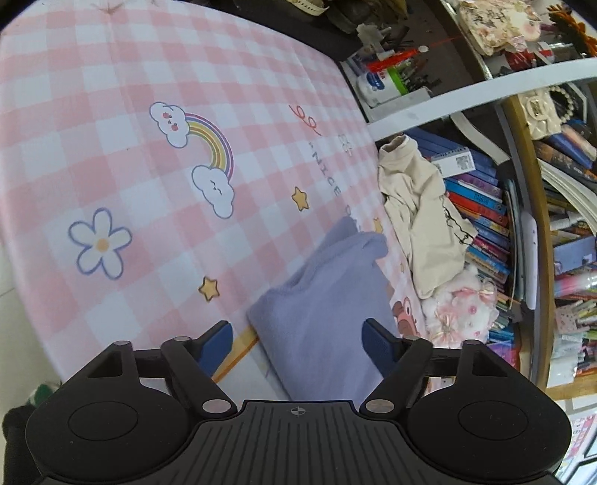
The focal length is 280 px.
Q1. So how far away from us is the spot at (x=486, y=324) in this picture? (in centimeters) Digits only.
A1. 48.8

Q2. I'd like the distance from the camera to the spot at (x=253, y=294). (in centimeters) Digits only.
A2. 20.6

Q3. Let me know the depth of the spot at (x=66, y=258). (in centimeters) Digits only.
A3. 10.6

